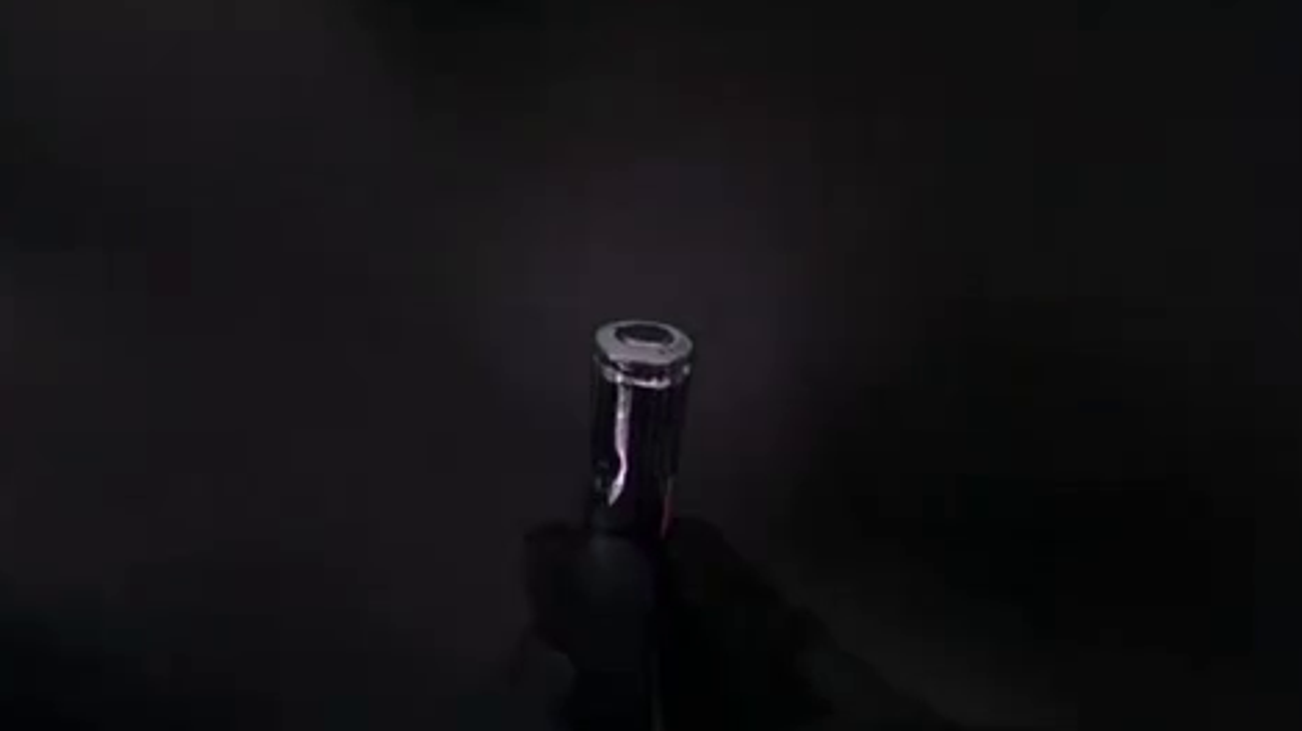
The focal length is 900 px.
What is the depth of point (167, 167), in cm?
21.6
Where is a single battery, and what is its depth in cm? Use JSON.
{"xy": [635, 425], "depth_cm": 9.3}
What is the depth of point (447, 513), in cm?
18.7
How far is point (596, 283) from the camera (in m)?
0.172
